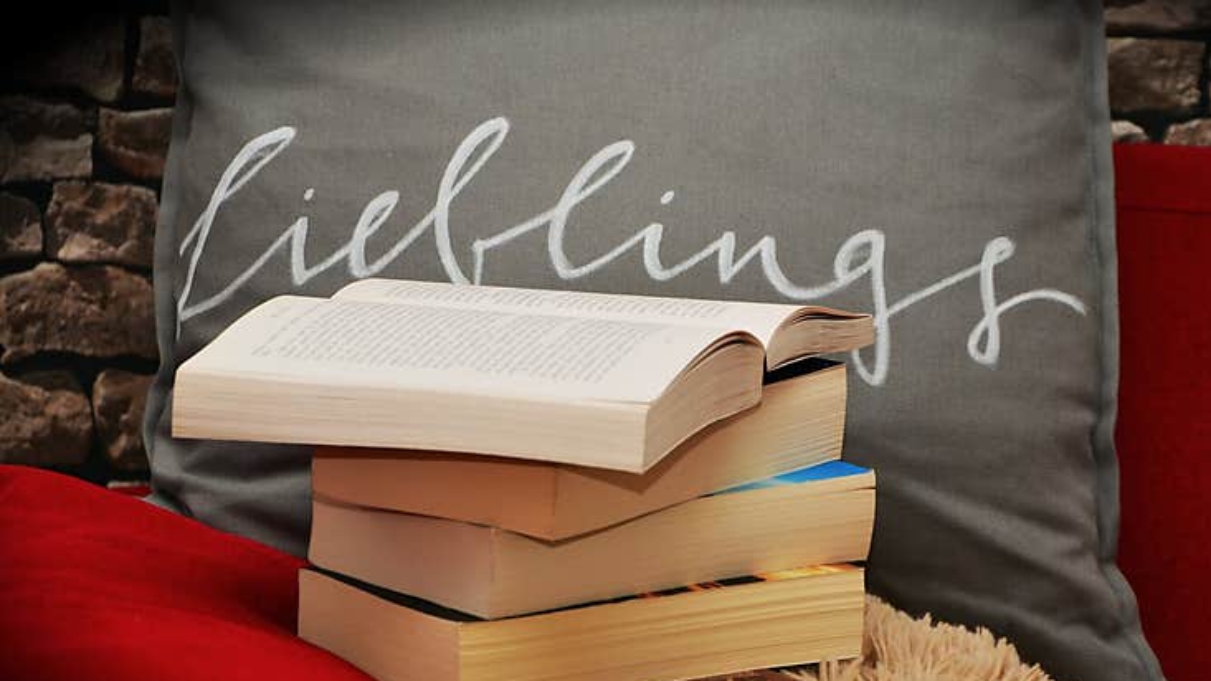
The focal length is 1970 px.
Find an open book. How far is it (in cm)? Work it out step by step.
Location: (494, 367)
Edges: (177, 382), (871, 342)
Apparent size = √((871 − 177)² + (382 − 342)²) = 695 px
Physical size ≈ 23.4 cm
Depth = focal length × physical size ÷ apparent size = 1970 × 23.4 ÷ 695 = 66.3 cm
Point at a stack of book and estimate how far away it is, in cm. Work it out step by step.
Location: (555, 483)
Edges: (174, 428), (868, 528)
Apparent size = √((868 − 174)² + (528 − 428)²) = 701 px
Physical size ≈ 24.6 cm
Depth = focal length × physical size ÷ apparent size = 1970 × 24.6 ÷ 701 = 69.1 cm
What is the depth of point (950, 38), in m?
0.86
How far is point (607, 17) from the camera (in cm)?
86.3
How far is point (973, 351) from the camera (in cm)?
84.4
